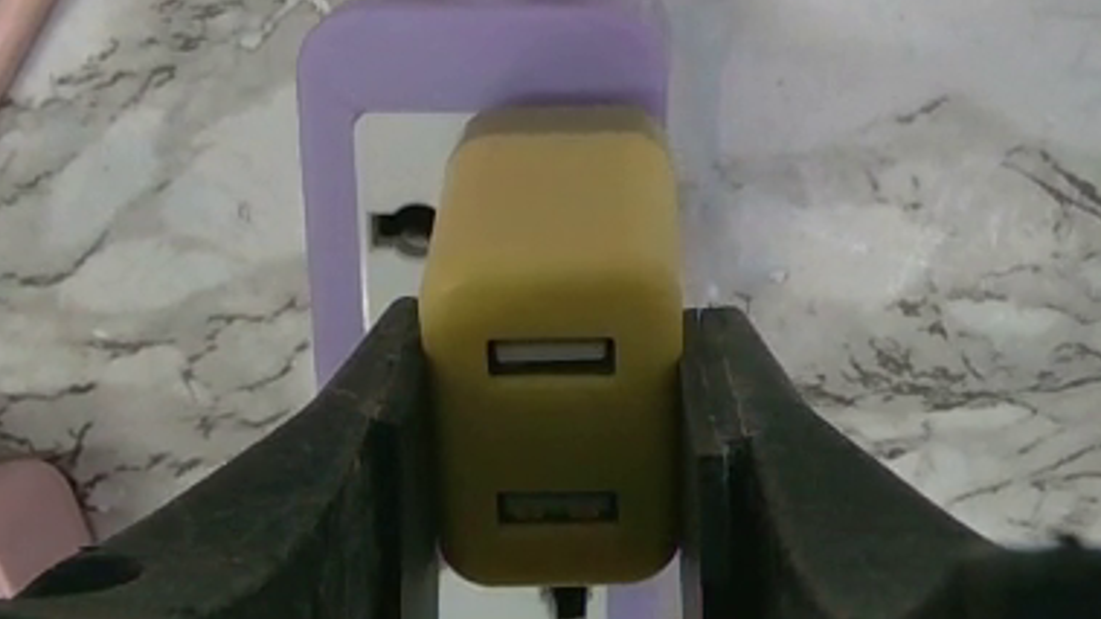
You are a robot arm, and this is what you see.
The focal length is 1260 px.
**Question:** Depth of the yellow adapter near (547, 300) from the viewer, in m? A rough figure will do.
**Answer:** 0.12 m

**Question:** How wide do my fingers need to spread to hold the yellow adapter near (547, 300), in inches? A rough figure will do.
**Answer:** 1 in

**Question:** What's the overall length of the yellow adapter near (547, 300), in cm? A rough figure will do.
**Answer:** 5 cm

